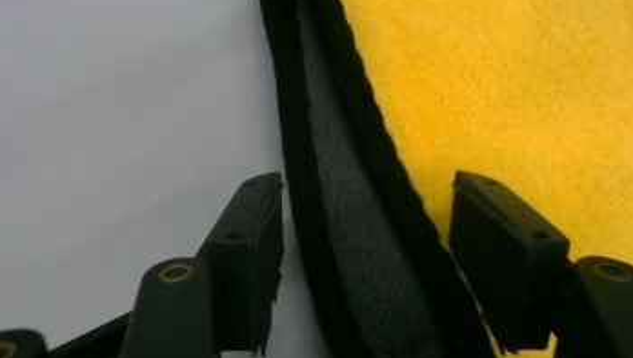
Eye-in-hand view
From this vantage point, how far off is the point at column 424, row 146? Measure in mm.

Looks like 109 mm.

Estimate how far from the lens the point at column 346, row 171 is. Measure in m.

0.103 m or so.

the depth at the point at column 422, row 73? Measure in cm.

The camera is 12.2 cm from the point at column 422, row 73.

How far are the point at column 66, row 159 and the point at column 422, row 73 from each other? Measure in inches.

Roughly 4.7 in.

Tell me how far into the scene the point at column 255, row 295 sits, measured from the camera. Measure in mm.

Depth: 70 mm.

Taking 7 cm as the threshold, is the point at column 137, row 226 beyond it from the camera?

Yes

